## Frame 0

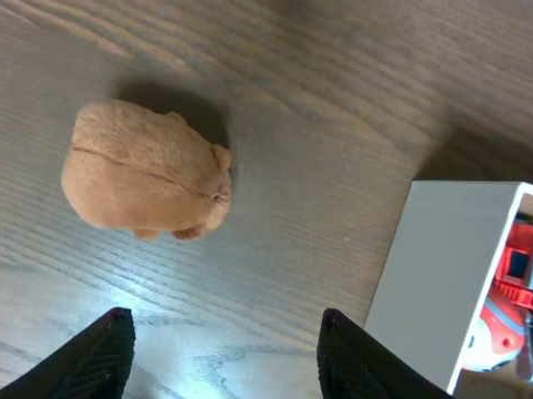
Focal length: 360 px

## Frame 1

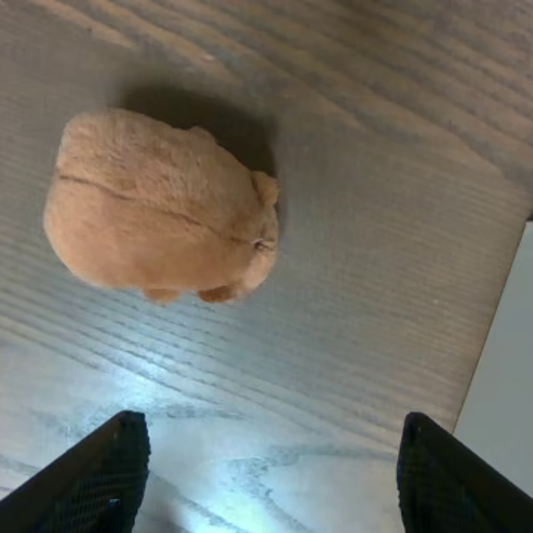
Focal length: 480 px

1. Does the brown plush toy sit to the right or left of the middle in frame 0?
left
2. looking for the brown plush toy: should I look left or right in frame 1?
left
